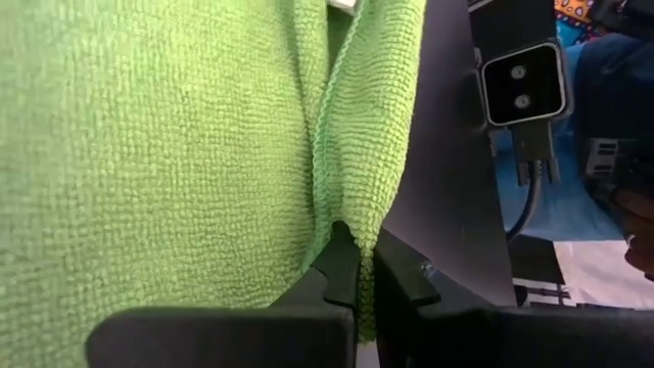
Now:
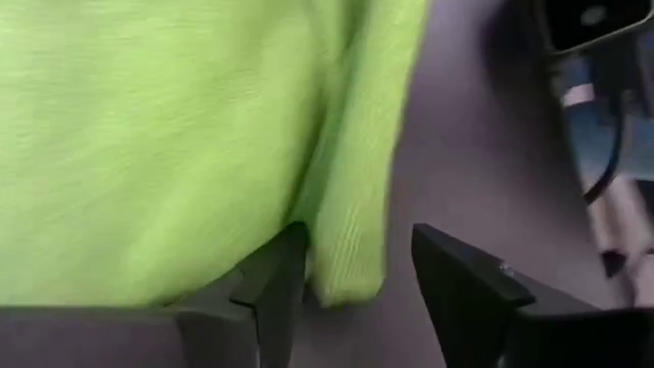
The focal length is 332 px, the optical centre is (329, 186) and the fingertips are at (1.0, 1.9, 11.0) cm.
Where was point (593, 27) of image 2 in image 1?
[521, 109]
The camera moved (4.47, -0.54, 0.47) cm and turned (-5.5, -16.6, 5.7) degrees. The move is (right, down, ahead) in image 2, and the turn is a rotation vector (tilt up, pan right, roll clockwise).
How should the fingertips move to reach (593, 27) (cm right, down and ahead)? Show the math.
In image 1: (521, 109)
Lens distortion: small
Corrected for the turn = (521, 109) rotated by (5.5, 16.6, -5.7) degrees = (677, 19)
Disparity in x = 677 - 593 = 84 px
Pixels from centre = 677 - 329 = 348 px
Depth = (focal length × move right - pixels from centre × move ahead) / disparity = (332 × 4.47 - 348 × 0.47) / 84 = (1484.04 - 163.56) / 84 = 1320.48 / 84 = 15.7 cm
Right of the camera = (x - centre x) × depth / focal length = (593 - 329) × 15.7 / 332 = 12.5 cm
Down from the camera = (y - centre y) × depth / focal length = (27 - 186) × 15.7 / 332 = -7.5 cm
Offset = (right, down, depth) - fingertips = (12.5, -7.5, 15.7) - (1.0, 1.9, 11.0) = (11.5, -9.4, 4.7) cm
Is that point where the fingertips would close? no
